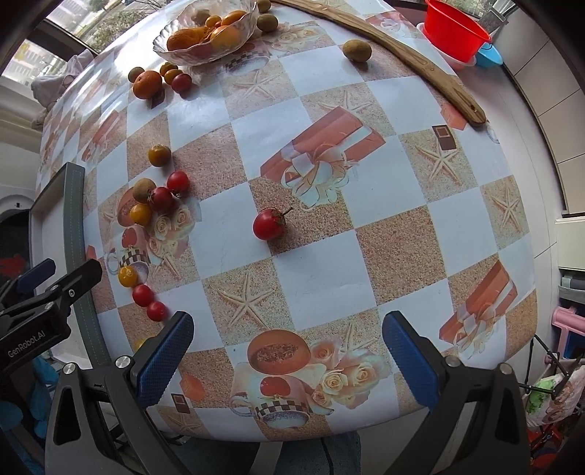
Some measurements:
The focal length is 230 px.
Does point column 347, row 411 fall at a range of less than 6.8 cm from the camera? No.
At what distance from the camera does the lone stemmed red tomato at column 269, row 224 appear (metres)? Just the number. 0.151
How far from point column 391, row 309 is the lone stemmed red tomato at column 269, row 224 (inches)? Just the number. 4.4
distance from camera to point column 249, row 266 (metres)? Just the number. 0.174
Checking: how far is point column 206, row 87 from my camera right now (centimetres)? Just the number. 17.9
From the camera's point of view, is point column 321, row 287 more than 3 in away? Yes.
